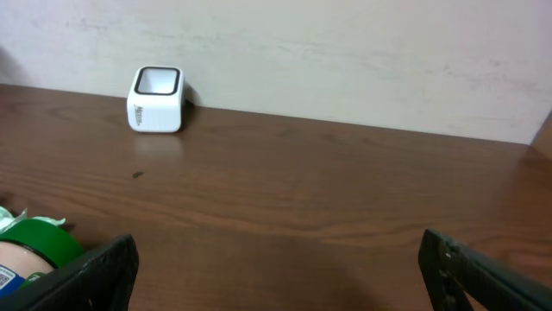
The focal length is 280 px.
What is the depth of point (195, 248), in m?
0.293
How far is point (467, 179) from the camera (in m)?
0.463
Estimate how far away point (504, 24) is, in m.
0.498
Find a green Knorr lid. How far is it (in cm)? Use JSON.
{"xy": [33, 233], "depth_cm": 21.3}
